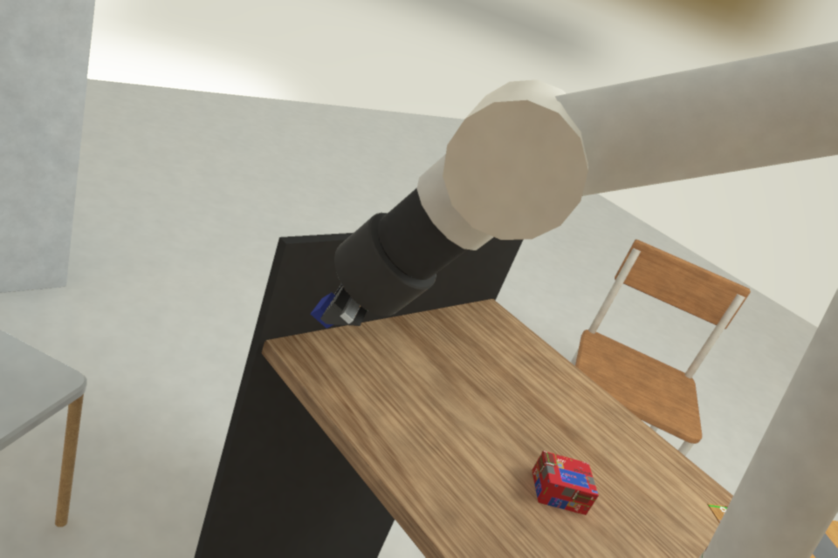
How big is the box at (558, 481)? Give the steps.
Actual size ≈ 9.4 cm
Opposite edges: (532, 474), (597, 492)
Size in pixels = √((597 − 532)² + (492 − 474)²) = 67 px
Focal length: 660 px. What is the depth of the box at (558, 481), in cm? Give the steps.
Depth = focal length × actual size / size in pixels = 660 × 9.4 / 67 = 92.6 cm
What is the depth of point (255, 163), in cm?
399.4
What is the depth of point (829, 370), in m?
0.489
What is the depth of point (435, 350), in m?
1.196
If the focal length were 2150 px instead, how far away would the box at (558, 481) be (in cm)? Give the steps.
Depth = focal length × actual size / size in pixels = 2150 × 9.4 / 67 = 301.6 cm
